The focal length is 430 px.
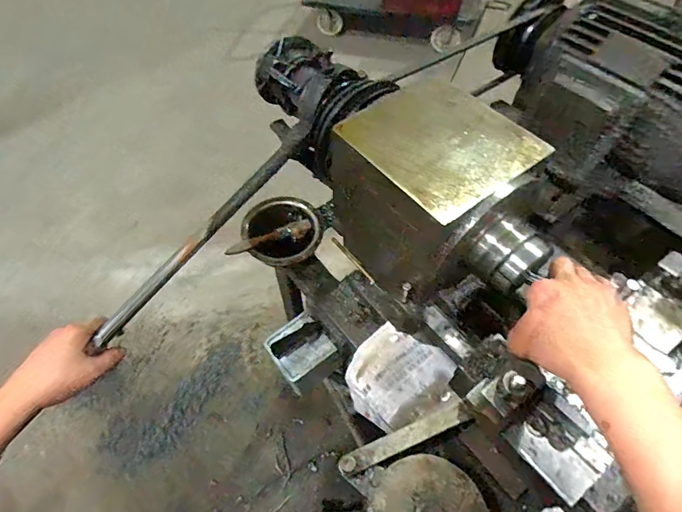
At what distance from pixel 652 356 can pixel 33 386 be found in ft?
1.914

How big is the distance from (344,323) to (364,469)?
295 mm

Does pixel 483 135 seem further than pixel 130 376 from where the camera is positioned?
No

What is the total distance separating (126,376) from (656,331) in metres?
1.375

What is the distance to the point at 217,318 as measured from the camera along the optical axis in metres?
1.507

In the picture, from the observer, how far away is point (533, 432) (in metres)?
0.399

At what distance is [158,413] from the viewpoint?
1.302 metres

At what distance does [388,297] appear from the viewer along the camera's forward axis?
0.549 meters

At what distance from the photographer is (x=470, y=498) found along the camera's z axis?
0.390 m

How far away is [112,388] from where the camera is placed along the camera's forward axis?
1304 mm

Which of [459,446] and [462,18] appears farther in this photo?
[462,18]

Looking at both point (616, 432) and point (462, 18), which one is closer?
point (616, 432)

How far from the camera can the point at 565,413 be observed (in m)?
0.392

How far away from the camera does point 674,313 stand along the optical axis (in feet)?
1.652

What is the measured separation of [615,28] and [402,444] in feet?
1.960

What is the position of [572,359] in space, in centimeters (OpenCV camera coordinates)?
(16.5, 7.4, 32.4)

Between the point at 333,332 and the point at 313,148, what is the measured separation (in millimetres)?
298

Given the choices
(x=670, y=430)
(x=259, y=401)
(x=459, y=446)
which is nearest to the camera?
(x=670, y=430)

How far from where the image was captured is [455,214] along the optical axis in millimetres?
411

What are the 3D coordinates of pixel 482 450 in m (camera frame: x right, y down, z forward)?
(0.135, 0.189, 0.430)

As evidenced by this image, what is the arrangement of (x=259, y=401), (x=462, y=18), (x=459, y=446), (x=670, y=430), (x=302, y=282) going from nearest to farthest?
(x=670, y=430) → (x=459, y=446) → (x=302, y=282) → (x=259, y=401) → (x=462, y=18)

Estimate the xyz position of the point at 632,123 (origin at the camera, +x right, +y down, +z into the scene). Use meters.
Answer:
(0.359, -0.165, 0.567)

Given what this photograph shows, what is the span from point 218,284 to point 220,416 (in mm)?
455
